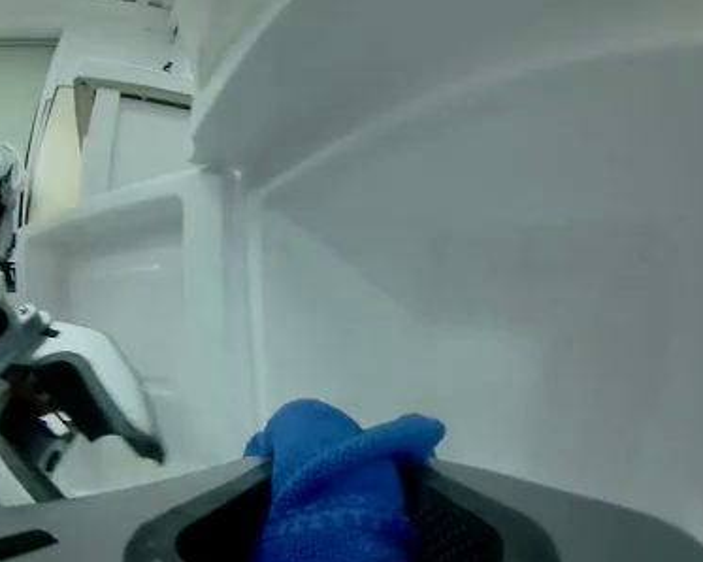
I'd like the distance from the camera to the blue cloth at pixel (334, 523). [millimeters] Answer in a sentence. The blue cloth at pixel (334, 523) appears at a camera distance of 58 mm.
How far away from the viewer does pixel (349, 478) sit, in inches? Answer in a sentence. The z-distance from the camera to pixel (349, 478) is 2.8 in.
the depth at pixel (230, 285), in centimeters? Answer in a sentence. Relative to the camera, pixel (230, 285) sits at a depth of 17.9 cm.
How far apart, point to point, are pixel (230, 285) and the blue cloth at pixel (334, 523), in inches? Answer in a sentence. From pixel (230, 285) to the blue cloth at pixel (334, 523) it is 6.1 in.
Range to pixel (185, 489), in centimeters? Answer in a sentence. The depth of pixel (185, 489) is 6.1 cm.
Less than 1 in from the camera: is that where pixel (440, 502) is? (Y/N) N.
